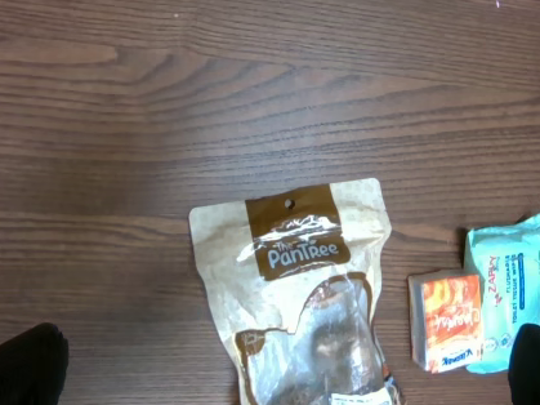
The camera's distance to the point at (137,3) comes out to 0.304 m.
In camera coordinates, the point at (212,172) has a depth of 0.319 m.
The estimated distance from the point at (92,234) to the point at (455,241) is 0.294 m.
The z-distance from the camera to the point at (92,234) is 0.307 m.
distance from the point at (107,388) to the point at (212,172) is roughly 0.180 m
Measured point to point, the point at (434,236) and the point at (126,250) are 0.250 m apart.
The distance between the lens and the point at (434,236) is 0.354 m.
